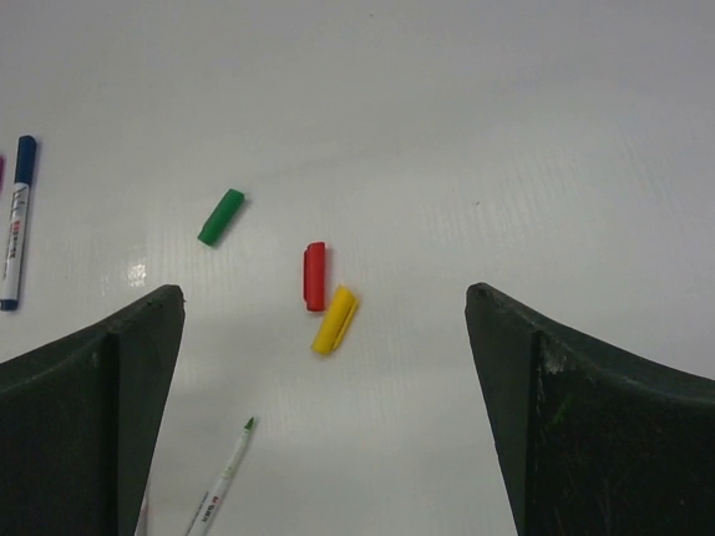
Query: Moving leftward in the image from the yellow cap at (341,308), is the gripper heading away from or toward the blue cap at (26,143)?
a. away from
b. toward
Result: b.
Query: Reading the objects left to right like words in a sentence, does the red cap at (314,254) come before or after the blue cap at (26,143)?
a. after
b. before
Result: a.
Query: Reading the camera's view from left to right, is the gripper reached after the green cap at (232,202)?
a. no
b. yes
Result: b.
